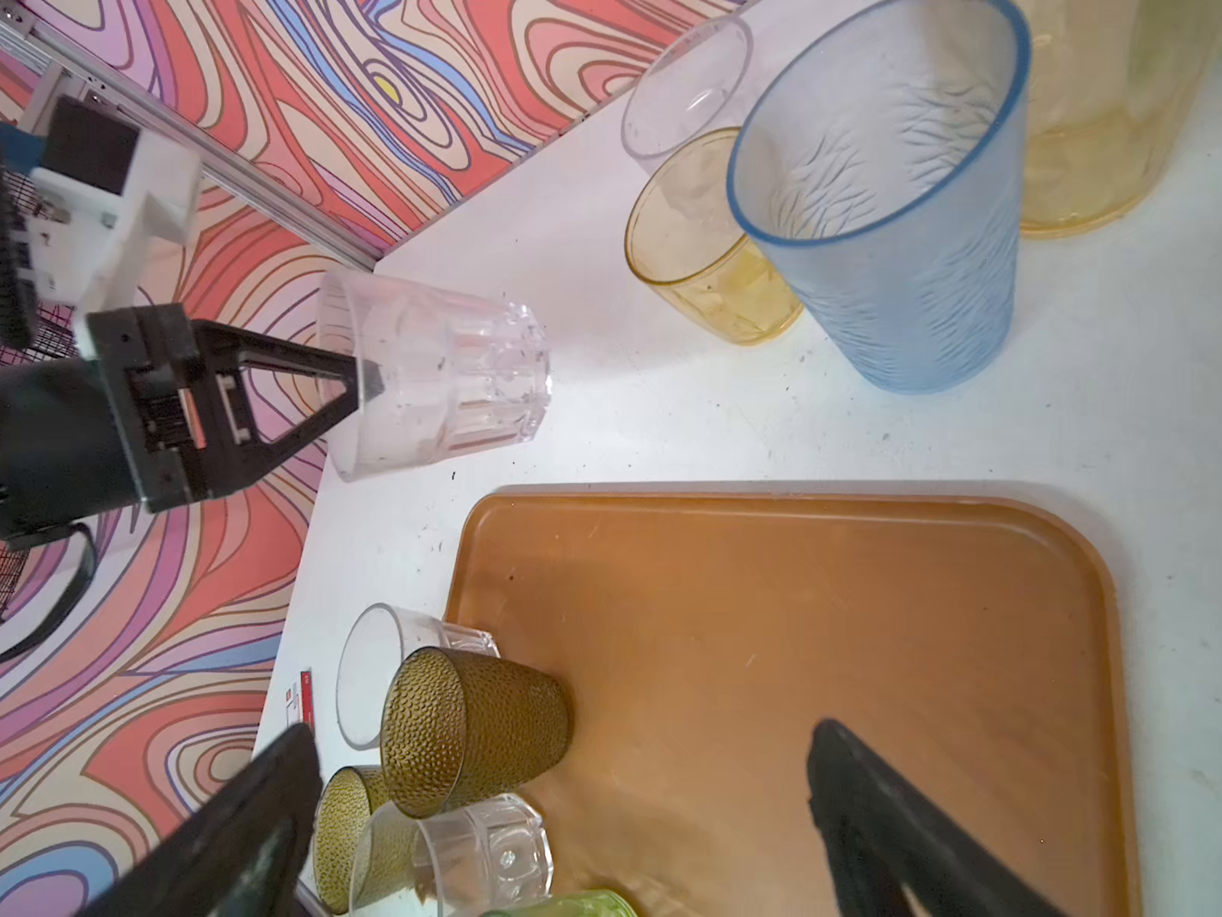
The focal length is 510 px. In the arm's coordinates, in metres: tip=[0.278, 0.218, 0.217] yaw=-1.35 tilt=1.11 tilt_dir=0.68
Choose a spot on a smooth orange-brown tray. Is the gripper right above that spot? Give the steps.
Smooth orange-brown tray: pixel (724, 619)
Spot straight below the gripper: (847, 734)
Error right in the picture ≈ -0.049 m
Error up in the picture ≈ 0.053 m
Picture right, in the arm's axes = (cos(yaw), sin(yaw)) = (cos(-1.35), sin(-1.35)) = (0.219, -0.976)
Picture up, in the arm's axes = (-sin(yaw), cos(yaw)) = (0.976, 0.219)
Move = error right × picture right + error up × picture up = -0.049 × (0.219, -0.976) + 0.053 × (0.976, 0.219) = (0.041, 0.059) m
Goal = tip + move = (0.278, 0.218) + (0.041, 0.059) = (0.319, 0.277) m
Length of the move = √(0.041² + 0.059²) = 0.072 m
Lined up (within 0.02 m)? 0.072 ≥ 0.02, so no
